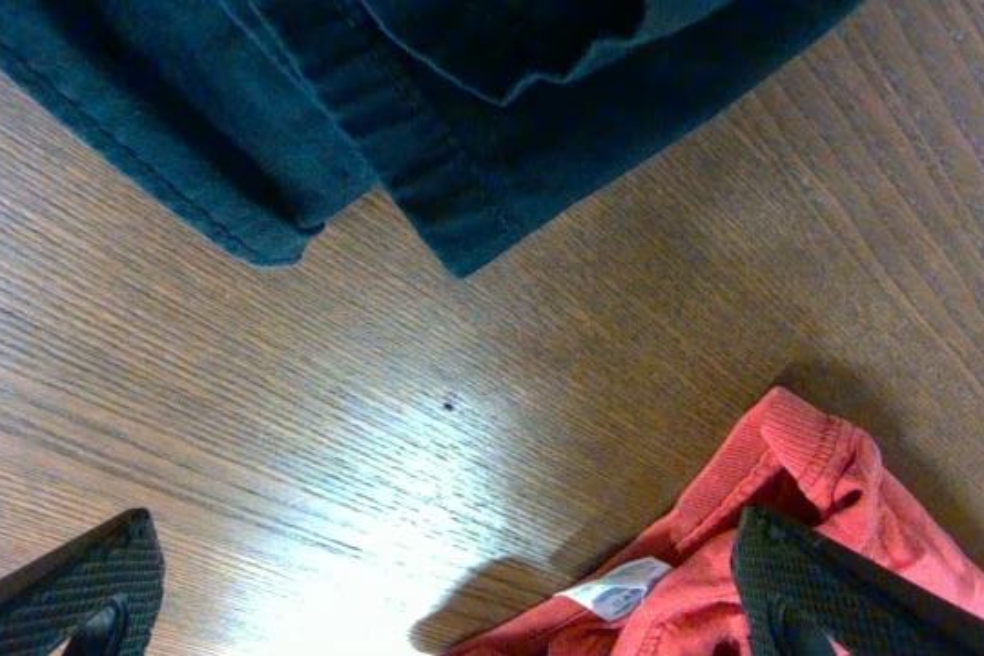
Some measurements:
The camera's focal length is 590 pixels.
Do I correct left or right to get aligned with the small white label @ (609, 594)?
Right, judging by the image.
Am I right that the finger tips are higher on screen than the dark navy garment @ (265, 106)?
No.
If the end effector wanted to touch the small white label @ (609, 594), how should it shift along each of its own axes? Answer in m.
The hand-frame displacement from the fingertips to the small white label @ (609, 594) is 0.055 metres to the right, 0.100 metres down and 0.072 metres forward.
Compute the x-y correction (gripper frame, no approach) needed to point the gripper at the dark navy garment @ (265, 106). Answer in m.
Go 0.028 metres to the left and 0.063 metres up.
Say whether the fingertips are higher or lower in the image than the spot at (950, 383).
The fingertips are lower in the image.
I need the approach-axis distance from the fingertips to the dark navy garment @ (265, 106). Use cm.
Something like 2.5 centimetres.
